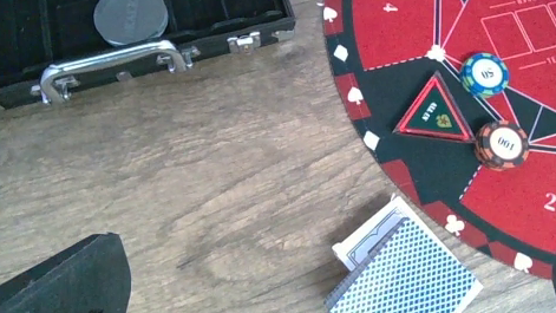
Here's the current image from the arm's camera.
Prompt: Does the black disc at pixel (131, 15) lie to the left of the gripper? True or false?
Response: true

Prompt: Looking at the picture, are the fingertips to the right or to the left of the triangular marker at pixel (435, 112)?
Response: left

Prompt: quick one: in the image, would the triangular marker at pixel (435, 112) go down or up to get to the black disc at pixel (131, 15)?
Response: up

